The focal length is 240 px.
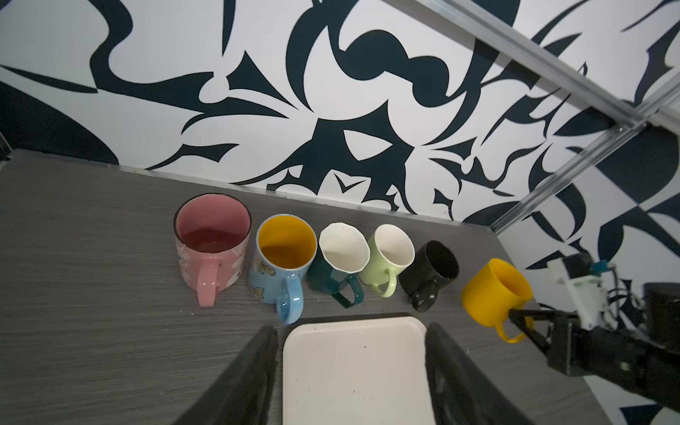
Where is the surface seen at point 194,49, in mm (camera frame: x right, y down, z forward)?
(-225, -210, 346)

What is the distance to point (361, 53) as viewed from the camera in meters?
0.389

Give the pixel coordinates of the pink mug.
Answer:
(211, 236)

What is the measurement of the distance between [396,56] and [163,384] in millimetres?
539

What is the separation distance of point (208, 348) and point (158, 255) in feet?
0.502

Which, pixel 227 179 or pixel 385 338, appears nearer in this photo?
pixel 385 338

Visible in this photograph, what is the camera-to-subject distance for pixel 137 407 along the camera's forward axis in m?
0.261

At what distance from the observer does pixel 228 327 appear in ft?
1.110

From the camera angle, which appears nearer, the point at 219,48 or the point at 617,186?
the point at 219,48

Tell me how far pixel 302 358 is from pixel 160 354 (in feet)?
0.583

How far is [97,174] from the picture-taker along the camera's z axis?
1.303 feet

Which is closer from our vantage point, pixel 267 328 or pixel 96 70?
pixel 267 328

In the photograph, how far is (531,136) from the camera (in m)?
0.584

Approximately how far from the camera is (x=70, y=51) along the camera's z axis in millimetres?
324

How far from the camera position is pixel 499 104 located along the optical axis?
0.503 meters

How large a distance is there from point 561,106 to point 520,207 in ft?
1.102

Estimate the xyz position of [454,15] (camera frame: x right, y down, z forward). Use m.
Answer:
(0.150, -0.251, 0.340)

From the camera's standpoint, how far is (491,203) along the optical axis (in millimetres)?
752
